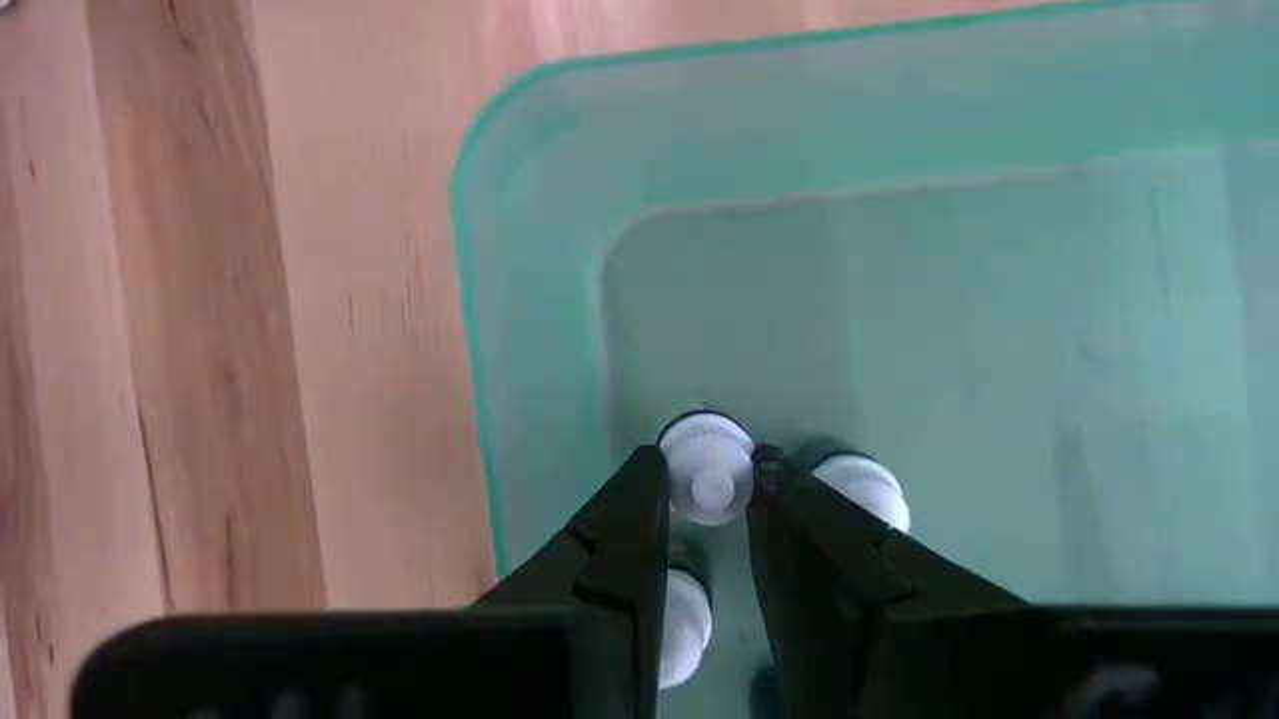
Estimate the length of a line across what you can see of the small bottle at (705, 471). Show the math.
Actual size ≈ 1.8 cm
Edge pixels: (705, 412), (705, 524)
Size in the image = 524 - 412 = 112 px
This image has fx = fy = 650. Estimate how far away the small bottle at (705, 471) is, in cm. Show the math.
Distance = focal length · actual size / size in the image = 650 · 1.8 / 112 = 10.4 cm
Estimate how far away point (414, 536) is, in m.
0.16
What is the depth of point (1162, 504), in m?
0.15
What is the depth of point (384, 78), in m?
0.16
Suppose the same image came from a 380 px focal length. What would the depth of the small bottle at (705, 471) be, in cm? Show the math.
Distance = focal length · actual size / size in the image = 380 · 1.8 / 112 = 6.1 cm
